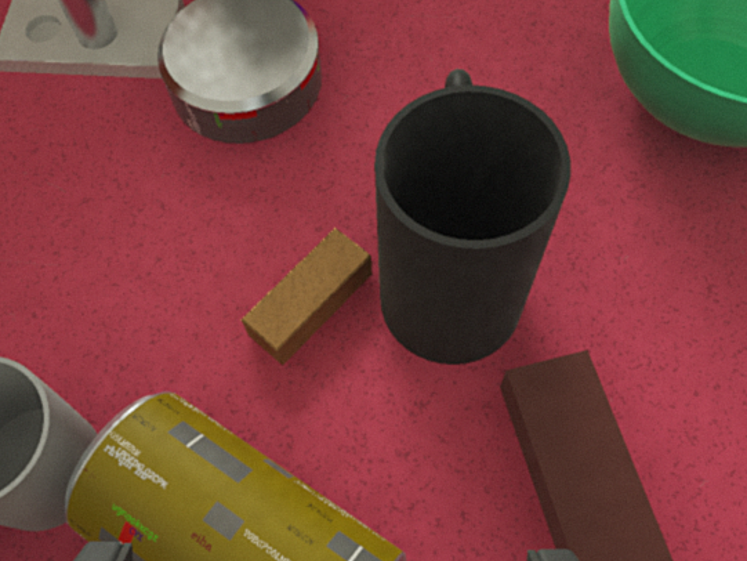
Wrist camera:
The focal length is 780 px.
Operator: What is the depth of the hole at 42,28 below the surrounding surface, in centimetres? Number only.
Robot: 0.5
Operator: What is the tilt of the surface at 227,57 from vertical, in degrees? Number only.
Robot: 90
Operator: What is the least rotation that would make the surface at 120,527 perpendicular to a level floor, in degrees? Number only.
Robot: 53
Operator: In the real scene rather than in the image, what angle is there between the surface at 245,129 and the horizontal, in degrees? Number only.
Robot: 90
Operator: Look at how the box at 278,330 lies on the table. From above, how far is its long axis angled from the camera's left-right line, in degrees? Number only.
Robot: 48
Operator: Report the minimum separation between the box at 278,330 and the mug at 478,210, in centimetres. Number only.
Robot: 0.6
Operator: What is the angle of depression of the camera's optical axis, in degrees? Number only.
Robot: 64
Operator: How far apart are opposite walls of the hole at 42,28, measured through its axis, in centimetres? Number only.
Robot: 2.1
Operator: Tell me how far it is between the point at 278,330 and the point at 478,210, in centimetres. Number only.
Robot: 10.7
